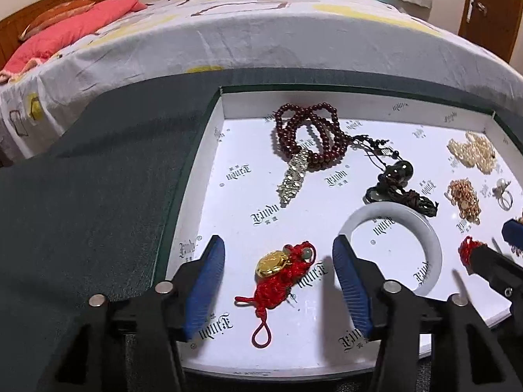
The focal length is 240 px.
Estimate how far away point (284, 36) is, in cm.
33.4
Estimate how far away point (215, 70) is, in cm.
34.5
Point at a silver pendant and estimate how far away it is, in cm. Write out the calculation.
Pixel: (290, 185)
Endpoints: (281, 206), (305, 149)
Span in pixels = sqrt((305 - 281)^2 + (206 - 149)^2) = 62 px
Real span ≈ 4.5 cm
Depth = focal length * real span / span in pixels = 240 * 4.5 / 62 = 17.4 cm
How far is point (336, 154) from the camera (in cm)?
18.0
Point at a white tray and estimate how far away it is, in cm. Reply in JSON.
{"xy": [230, 197], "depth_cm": 16.0}
